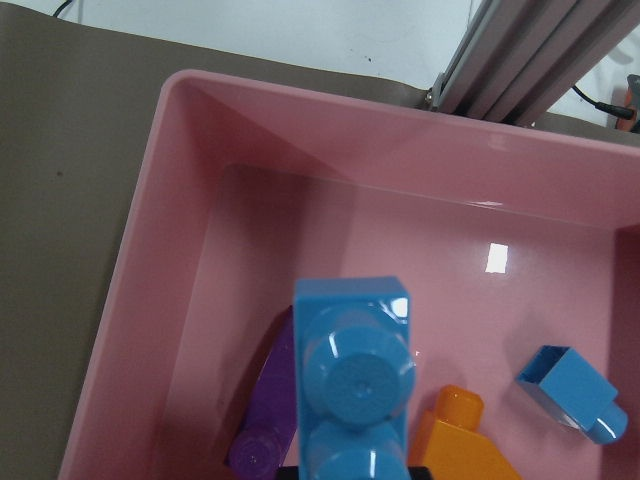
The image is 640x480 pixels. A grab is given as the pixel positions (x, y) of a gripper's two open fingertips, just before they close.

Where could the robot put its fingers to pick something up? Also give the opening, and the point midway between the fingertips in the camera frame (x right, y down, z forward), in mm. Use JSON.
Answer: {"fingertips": [[539, 426], [594, 363]], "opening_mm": 54, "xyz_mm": [156, 96, 293]}

